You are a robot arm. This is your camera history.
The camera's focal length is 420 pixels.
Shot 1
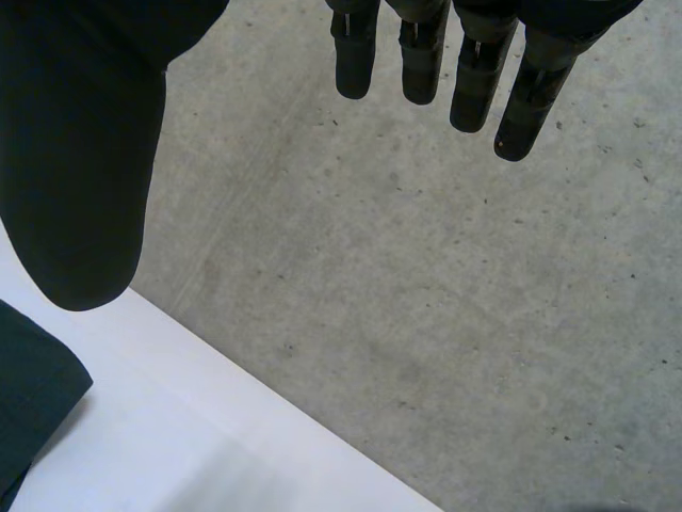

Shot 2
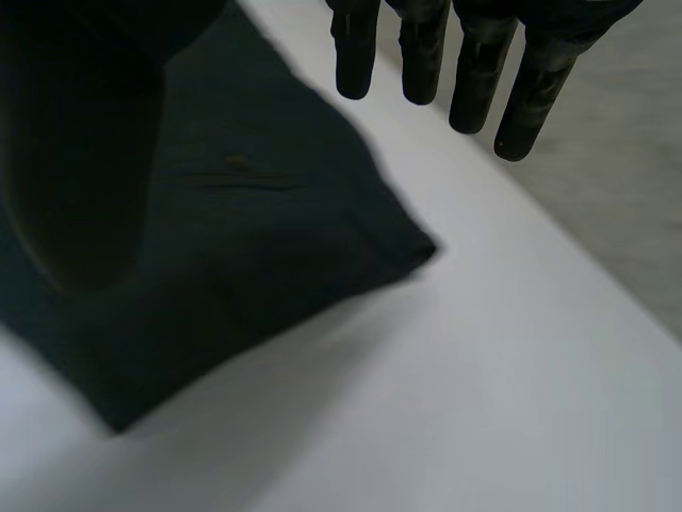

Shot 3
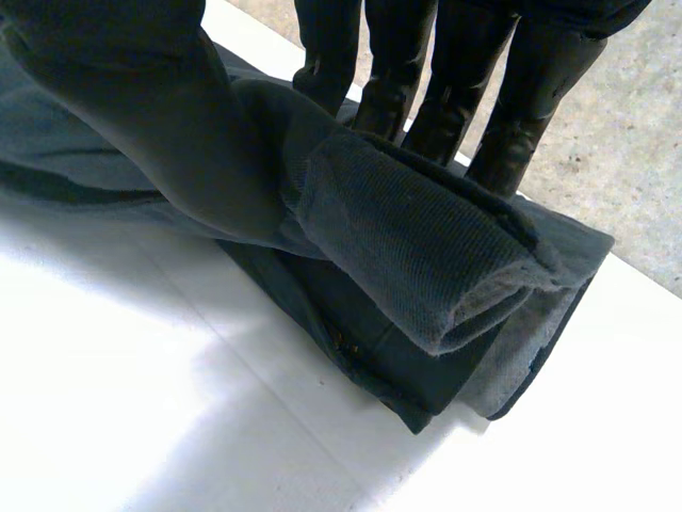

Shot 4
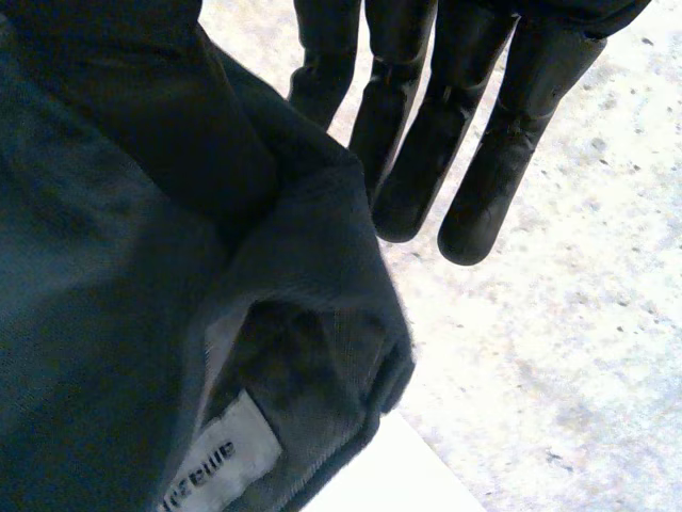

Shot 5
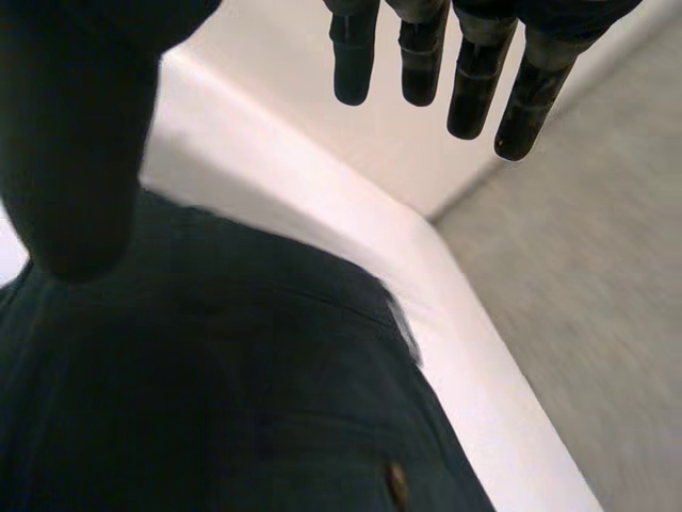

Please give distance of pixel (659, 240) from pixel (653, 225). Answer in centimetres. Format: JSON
{"result_cm": 2.5}
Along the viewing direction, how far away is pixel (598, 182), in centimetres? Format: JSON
{"result_cm": 67.7}
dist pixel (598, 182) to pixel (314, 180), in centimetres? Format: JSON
{"result_cm": 46.9}
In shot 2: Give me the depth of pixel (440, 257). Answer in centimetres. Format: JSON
{"result_cm": 45.1}
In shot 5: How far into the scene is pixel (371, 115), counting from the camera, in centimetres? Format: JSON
{"result_cm": 69.1}
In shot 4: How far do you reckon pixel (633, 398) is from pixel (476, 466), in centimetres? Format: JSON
{"result_cm": 19.2}
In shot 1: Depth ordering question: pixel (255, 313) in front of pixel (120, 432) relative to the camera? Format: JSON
{"result": false}
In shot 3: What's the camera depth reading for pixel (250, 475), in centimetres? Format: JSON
{"result_cm": 15.4}
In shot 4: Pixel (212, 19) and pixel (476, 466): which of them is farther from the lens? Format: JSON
{"result": "pixel (212, 19)"}
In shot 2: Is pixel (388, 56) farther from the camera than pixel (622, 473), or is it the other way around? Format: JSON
{"result": "pixel (388, 56)"}
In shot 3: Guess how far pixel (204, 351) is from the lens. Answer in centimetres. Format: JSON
{"result_cm": 18.2}
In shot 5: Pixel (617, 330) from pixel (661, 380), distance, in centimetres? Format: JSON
{"result_cm": 7.9}
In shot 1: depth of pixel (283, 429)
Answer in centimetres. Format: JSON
{"result_cm": 62.7}
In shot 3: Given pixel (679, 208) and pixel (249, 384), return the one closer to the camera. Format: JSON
{"result": "pixel (249, 384)"}
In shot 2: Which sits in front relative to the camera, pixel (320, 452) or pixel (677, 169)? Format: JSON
{"result": "pixel (320, 452)"}
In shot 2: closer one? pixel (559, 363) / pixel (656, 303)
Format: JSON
{"result": "pixel (559, 363)"}
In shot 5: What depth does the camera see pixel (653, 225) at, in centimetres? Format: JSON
{"result_cm": 59.4}
